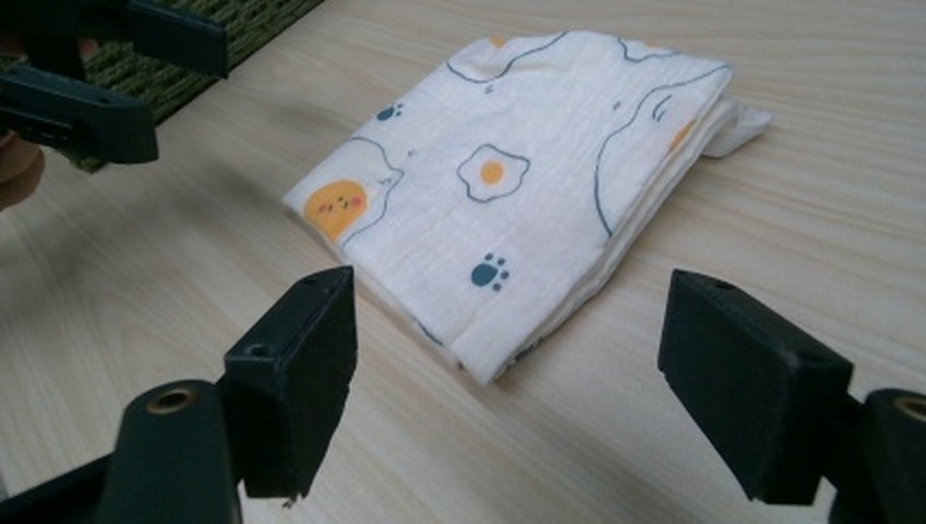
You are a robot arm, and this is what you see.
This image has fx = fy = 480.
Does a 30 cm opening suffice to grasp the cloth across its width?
yes
